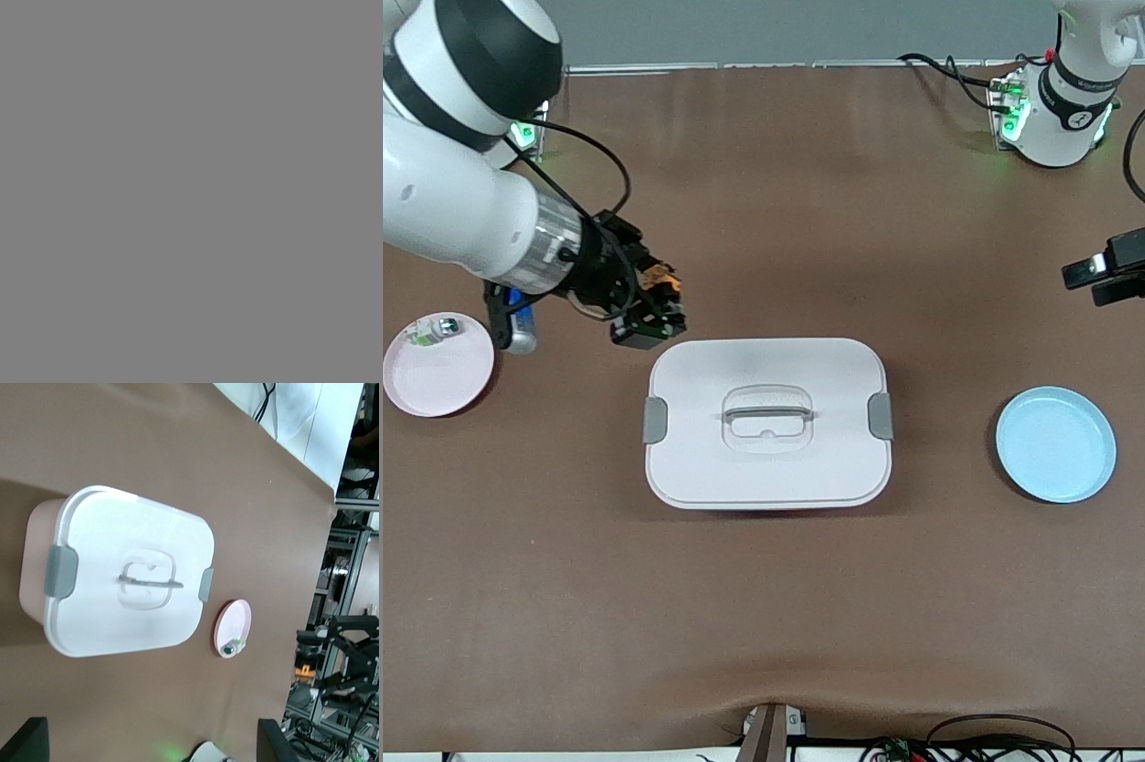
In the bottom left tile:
(1) Is the gripper's aim off the box at pixel (x=126, y=583) by no more than 40 mm?
Solution: No.
